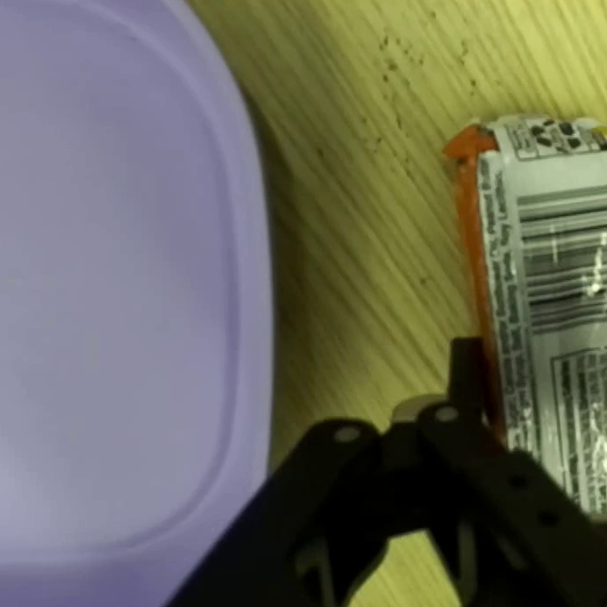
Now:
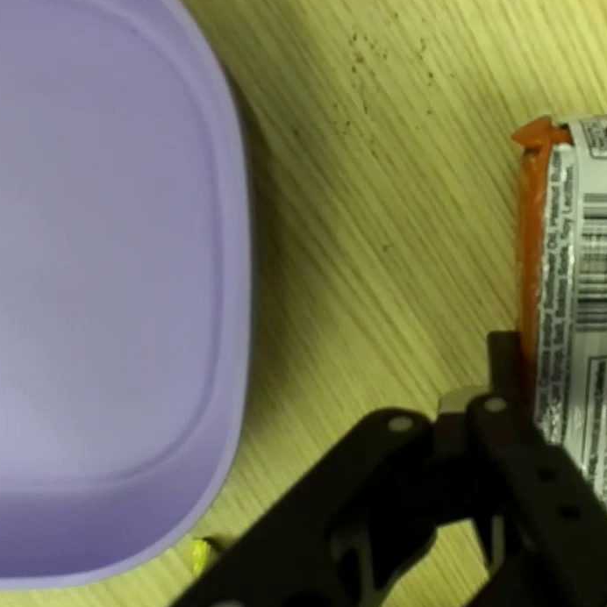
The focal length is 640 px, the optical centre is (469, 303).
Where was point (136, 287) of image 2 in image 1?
[139, 332]
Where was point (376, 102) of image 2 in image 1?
[412, 115]
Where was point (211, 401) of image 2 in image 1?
[227, 459]
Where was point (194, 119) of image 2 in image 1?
[203, 140]
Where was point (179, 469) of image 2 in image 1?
[191, 539]
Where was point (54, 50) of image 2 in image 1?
[41, 64]
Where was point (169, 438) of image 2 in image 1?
[180, 502]
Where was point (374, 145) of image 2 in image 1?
[409, 164]
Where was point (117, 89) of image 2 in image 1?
[115, 106]
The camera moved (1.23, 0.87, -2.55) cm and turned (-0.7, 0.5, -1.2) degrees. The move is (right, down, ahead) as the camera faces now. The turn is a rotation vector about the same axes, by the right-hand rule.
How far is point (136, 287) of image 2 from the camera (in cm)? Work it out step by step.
In image 1: (139, 332)
Lens distortion: small
With the camera's turn undone = (139, 332) rotated by (0.7, -0.5, 1.2) degrees = (132, 317)
Shift in y = 317 - 287 = 30 px
Pixels from centre = 317 - 303 = 14 px
Depth = (focal length * move down - pixels from centre * move ahead) / shift = (640 * 0.87 - 14 * (-2.55)) / 30 = (556.8 - (-35.7)) / 30 = 592.5 / 30 = 19.8 cm
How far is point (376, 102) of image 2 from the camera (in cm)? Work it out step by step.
In image 1: (412, 115)
Lens distortion: small
With the camera's turn undone = (412, 115) rotated by (0.7, -0.5, 1.2) degrees = (410, 105)
Shift in x = 410 - 376 = 34 px
Pixels from centre = 410 - 469 = -59 px
Depth = (focal length * move right - pixels from centre * move ahead) / shift = (640 * 1.23 - (-59) * (-2.55)) / 34 = (787.2 - 150.45) / 34 = 636.75 / 34 = 18.7 cm
